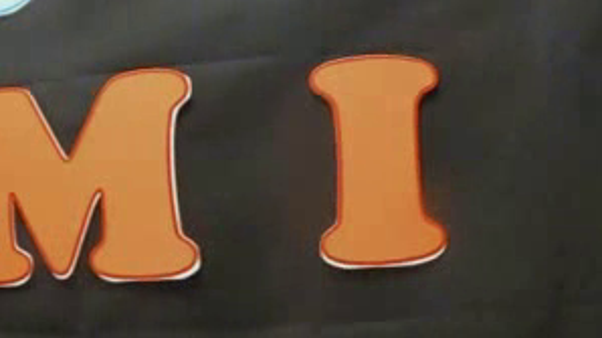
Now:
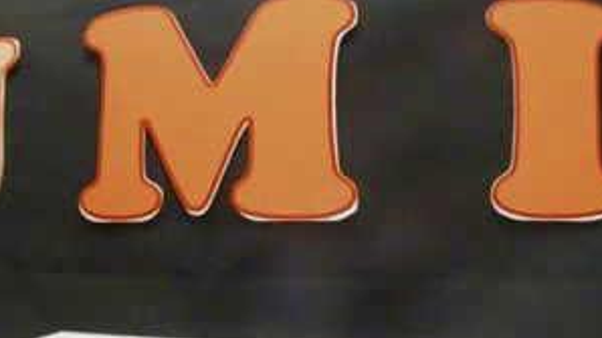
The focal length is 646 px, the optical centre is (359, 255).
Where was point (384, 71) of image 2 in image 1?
[220, 137]
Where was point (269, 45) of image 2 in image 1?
[115, 120]
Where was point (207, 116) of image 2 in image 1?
[64, 188]
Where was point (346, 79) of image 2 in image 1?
[184, 148]
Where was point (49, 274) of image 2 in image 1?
out of view
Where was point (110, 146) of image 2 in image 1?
out of view
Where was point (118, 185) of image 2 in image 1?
out of view
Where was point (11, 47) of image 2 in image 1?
out of view
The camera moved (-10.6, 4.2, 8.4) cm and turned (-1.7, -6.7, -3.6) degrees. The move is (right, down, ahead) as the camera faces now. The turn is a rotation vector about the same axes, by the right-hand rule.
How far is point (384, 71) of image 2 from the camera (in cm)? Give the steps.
In image 1: (220, 137)
Lens distortion: too large to triangulate
Depth by eye ~ 73.8 cm
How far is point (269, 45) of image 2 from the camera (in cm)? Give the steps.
In image 1: (115, 120)
Lens distortion: too large to triangulate
Depth by eye ~ 74.9 cm
